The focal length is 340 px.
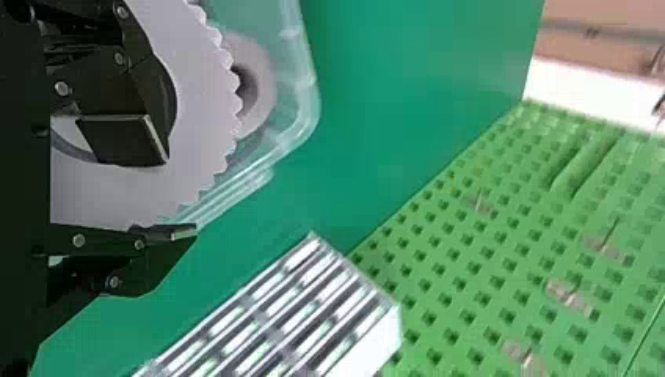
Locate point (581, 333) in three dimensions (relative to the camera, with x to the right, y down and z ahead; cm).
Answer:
(42.9, 24.7, 58.1)

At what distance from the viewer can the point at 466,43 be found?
2.395 feet

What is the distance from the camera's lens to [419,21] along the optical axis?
0.60m

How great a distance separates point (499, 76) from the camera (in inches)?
35.35

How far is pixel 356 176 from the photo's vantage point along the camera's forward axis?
26.65 inches

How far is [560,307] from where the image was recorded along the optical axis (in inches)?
24.30

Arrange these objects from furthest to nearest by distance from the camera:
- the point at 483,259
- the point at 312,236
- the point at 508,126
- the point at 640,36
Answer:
the point at 640,36, the point at 508,126, the point at 483,259, the point at 312,236

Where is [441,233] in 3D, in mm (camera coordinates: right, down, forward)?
(246, 95, 777)

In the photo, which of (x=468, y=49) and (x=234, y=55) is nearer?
(x=234, y=55)

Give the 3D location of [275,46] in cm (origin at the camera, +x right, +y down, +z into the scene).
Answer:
(-5.4, -13.3, 30.8)

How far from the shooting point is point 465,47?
28.93 inches

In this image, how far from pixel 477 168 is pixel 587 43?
0.94 meters

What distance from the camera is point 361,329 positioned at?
1.642 ft

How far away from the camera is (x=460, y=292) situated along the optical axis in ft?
2.20

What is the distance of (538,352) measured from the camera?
1.882ft

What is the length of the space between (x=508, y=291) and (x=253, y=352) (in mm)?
488

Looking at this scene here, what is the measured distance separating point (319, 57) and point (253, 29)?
7.55 inches

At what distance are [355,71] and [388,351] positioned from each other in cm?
47.9

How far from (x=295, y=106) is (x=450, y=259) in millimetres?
536

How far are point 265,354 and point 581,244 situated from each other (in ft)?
2.15

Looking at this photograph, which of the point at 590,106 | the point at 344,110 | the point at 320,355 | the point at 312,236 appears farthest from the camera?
the point at 590,106

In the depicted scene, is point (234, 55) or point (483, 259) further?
point (483, 259)

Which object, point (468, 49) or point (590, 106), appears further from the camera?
point (590, 106)
